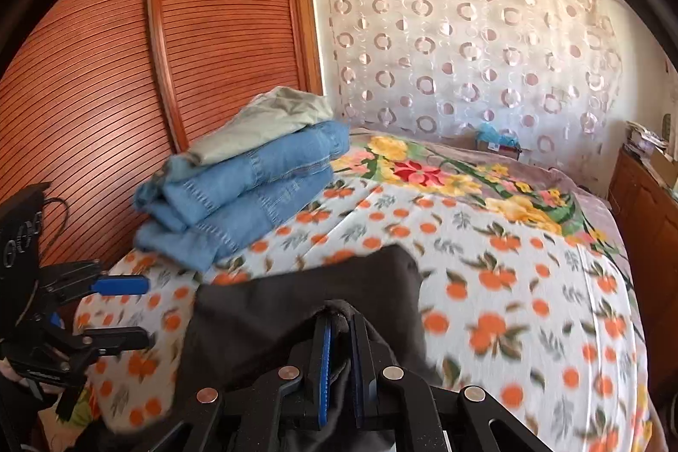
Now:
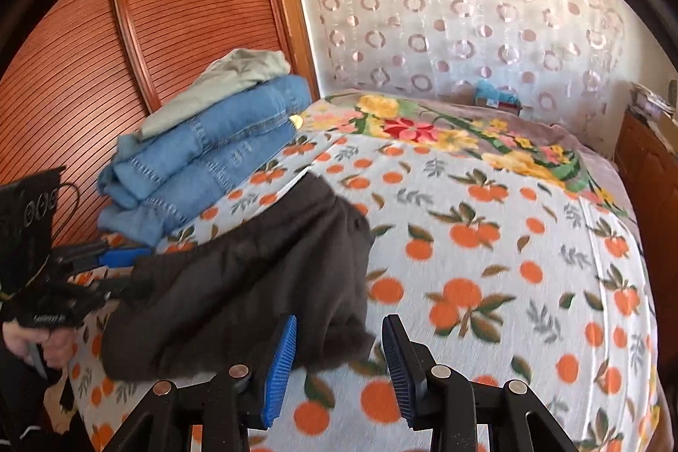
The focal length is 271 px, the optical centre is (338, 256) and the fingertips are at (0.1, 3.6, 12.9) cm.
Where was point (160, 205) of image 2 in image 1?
[213, 232]
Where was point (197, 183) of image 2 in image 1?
[250, 215]
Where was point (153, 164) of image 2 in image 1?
[208, 190]
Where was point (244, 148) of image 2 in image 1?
[293, 186]
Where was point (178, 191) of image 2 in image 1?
[232, 221]
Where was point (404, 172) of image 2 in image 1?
[437, 223]
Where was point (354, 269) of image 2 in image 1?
[413, 303]
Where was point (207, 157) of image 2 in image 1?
[259, 191]
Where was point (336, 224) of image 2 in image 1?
[394, 266]
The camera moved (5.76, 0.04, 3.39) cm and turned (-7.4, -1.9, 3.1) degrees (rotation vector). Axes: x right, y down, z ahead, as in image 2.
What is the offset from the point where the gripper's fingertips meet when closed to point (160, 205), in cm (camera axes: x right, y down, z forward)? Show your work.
Match in image 1: (213, 232)
Lens distortion: too large to triangulate
Depth by eye ≈ 22.8 cm
Right of the camera ≈ -18.1 cm
Down from the camera ≈ -5.3 cm
From the fingertips = (right, down, depth) - fingertips = (-18.1, -5.3, 22.8) - (0.1, 3.6, 12.9) = (-18.2, -8.9, 9.9) cm
Would closing now pinch that exact spot? no
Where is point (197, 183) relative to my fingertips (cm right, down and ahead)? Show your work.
Match in image 1: (250, 215)
Lens distortion: too large to triangulate
Depth by eye ≈ 25.0 cm
Right of the camera ≈ -14.8 cm
Down from the camera ≈ -7.8 cm
From the fingertips = (right, down, depth) - fingertips = (-14.8, -7.8, 25.0) - (0.1, 3.6, 12.9) = (-14.9, -11.4, 12.1) cm
Would closing now pinch that exact spot? no
